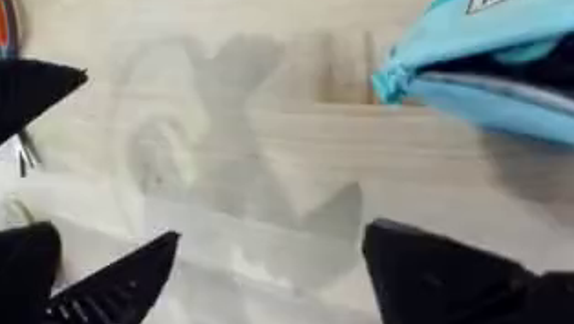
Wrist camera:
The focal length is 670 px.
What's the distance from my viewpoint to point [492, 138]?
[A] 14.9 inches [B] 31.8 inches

A

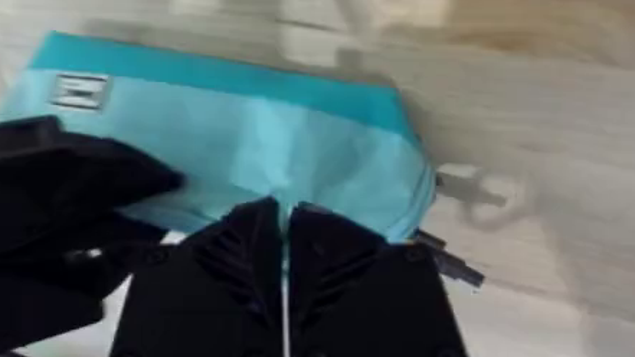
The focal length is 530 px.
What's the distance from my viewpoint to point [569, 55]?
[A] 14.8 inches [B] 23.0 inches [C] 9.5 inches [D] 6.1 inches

C

